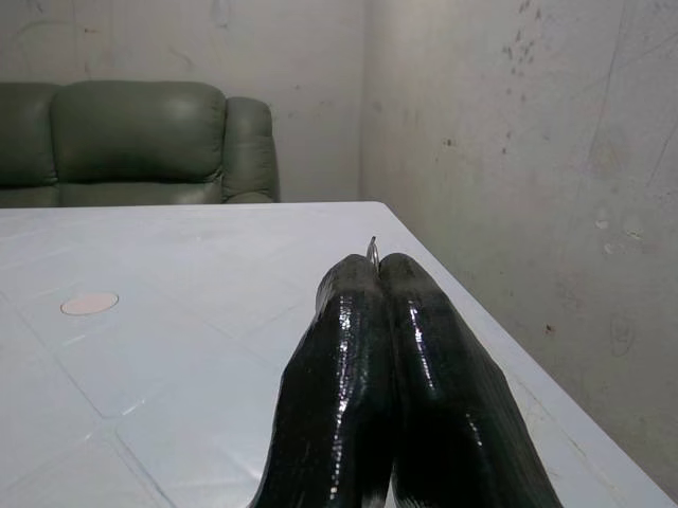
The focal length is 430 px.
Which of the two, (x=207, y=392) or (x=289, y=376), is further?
(x=207, y=392)

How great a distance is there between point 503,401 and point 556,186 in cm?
53.9

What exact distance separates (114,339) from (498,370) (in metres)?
0.387

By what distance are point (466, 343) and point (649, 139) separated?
43.3 centimetres

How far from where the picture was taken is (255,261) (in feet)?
1.851

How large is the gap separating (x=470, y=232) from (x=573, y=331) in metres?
0.301

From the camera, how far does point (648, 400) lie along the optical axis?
1.279ft

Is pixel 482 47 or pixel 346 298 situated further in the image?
pixel 482 47

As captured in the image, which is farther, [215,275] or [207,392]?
[215,275]

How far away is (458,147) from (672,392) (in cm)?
55.1

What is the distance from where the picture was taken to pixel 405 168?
3.780ft

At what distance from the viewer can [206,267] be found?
0.540 meters

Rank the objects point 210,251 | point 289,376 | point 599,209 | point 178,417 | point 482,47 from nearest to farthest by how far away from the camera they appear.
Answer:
point 289,376 < point 178,417 < point 599,209 < point 210,251 < point 482,47

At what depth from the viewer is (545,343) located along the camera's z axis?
554mm

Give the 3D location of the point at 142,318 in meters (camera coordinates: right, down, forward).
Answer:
(-0.186, 0.069, 0.416)

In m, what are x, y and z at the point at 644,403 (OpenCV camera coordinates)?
(0.283, 0.145, 0.394)

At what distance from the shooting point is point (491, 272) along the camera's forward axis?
701 millimetres

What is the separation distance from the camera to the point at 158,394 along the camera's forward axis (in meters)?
0.314

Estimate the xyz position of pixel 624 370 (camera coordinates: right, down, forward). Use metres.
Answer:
(0.281, 0.122, 0.419)

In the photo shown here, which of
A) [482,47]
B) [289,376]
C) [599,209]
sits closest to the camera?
[289,376]

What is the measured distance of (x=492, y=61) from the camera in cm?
69.3

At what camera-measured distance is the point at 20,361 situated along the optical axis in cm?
34.7
